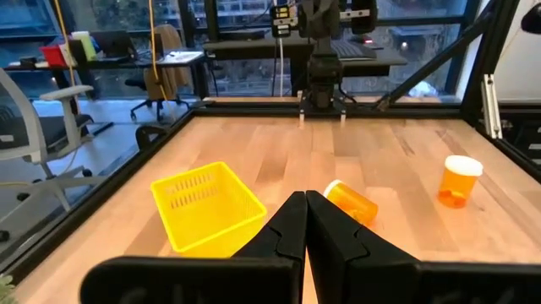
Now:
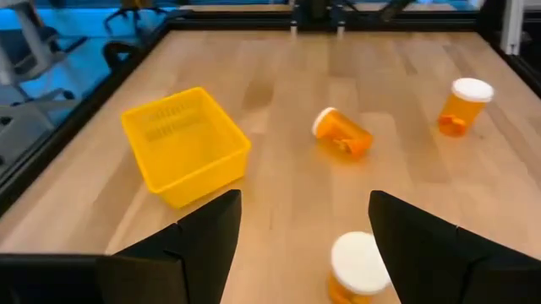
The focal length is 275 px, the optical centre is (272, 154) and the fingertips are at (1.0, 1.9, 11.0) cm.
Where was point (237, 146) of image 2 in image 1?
[255, 212]
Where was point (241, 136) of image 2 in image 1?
[258, 203]
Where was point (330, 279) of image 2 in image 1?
out of view
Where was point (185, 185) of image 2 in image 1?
[207, 245]
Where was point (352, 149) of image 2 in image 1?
[359, 218]
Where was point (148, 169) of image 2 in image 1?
[173, 231]
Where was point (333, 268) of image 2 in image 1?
out of view
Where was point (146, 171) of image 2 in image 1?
[171, 232]
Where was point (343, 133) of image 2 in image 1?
[351, 204]
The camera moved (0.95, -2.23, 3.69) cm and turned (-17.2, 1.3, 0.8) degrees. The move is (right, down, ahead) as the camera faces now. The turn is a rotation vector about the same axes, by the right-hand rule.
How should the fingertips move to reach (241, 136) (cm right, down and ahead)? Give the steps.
In image 1: (258, 203)
Lens distortion: small
Corrected for the turn = (258, 203) rotated by (17.2, -1.3, -0.8) degrees = (252, 120)
Disparity in y = 120 − 136 = -16 px
Pixels from centre = 120 − 154 = -34 px
Depth = (focal length × move down − pixels from centre × move ahead) ÷ disparity = (275 × (-2.23) − (-34) × 3.69) ÷ (-16) = (-613.25 − (-125.46)) ÷ (-16) = -487.79 ÷ (-16) = 30.5 cm
Right of the camera = (x − centre x) × depth ÷ focal length = (241 − 272) × 30.5 ÷ 275 = -3.4 cm
Down from the camera = (y − centre y) × depth ÷ focal length = (136 − 154) × 30.5 ÷ 275 = -2.0 cm
From the fingertips = (right, down, depth) − fingertips = (-3.4, -2.0, 30.5) − (1.0, 1.9, 11.0) = (-4.4, -3.9, 19.5) cm
Is that point where the fingertips would close? no
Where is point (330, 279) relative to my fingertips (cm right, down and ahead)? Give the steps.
In image 1: out of view, so can't triangulate
Estimated depth ≈ 23.9 cm
Right of the camera = (x − centre x) × depth ÷ focal length = (330 − 272) × 23.9 ÷ 275 = 5.0 cm
Down from the camera = (y − centre y) × depth ÷ focal length = (279 − 154) × 23.9 ÷ 275 = 10.9 cm
From the fingertips = (right, down, depth) − fingertips = (5.0, 10.9, 23.9) − (1.0, 1.9, 11.0) = (4.0, 9.0, 12.9) cm
Is that point where the fingertips would close? no
